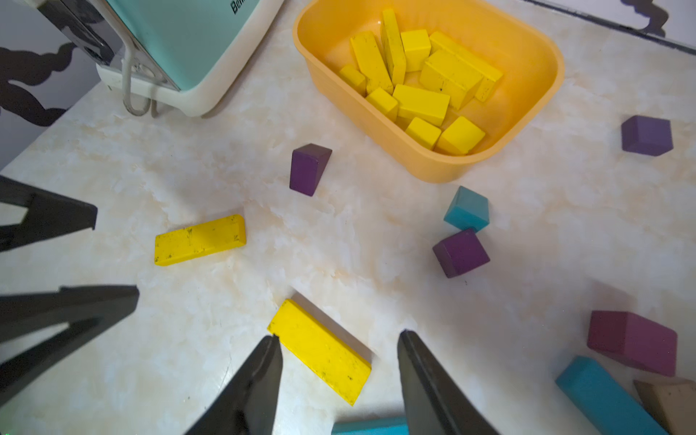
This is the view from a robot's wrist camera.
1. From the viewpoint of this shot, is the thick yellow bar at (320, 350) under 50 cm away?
yes
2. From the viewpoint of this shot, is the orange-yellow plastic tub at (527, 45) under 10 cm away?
no
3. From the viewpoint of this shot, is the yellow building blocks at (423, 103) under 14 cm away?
no
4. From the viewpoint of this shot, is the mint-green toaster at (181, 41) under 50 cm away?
yes
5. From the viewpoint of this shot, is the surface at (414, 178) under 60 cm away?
yes
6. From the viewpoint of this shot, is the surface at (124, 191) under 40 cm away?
yes
